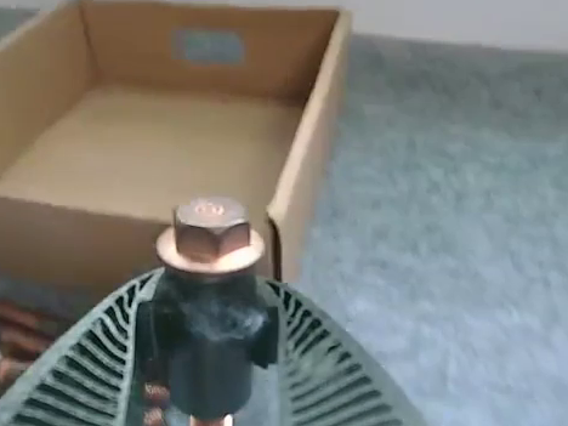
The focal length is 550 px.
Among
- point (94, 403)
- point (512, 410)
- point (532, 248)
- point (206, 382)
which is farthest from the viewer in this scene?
point (532, 248)

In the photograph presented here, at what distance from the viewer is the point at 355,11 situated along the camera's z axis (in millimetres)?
421

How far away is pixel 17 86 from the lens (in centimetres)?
30.9

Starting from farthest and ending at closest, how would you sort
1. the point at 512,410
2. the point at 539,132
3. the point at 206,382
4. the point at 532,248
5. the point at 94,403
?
1. the point at 539,132
2. the point at 532,248
3. the point at 512,410
4. the point at 206,382
5. the point at 94,403

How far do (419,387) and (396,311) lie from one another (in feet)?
0.114

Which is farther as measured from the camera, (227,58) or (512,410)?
(227,58)

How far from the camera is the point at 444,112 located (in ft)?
1.098

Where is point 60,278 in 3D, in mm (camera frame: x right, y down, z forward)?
(-96, 28, 237)

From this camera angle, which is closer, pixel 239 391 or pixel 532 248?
pixel 239 391

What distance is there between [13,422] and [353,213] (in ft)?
0.708

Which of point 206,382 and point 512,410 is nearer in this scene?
point 206,382

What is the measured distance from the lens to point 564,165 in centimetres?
29.4

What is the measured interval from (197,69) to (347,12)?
0.115 meters

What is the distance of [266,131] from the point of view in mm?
338

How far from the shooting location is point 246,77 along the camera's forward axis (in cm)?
36.3

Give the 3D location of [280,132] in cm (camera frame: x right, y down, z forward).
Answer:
(-0.2, -4.9, 33.5)

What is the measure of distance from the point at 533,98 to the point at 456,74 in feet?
0.171

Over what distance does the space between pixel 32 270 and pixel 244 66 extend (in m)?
0.189

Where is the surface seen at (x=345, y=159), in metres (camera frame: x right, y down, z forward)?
(0.035, -0.030, 0.310)

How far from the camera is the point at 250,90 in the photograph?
36.9cm

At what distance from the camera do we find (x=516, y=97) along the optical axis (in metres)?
0.341

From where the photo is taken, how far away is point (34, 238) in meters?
0.220

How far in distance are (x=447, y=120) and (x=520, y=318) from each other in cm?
13.9
